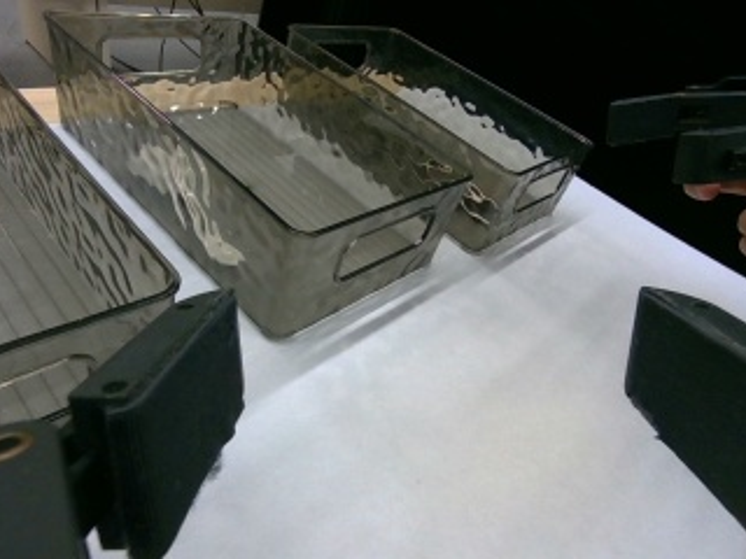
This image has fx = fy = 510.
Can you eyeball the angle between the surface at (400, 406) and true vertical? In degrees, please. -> 90
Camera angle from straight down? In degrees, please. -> 52
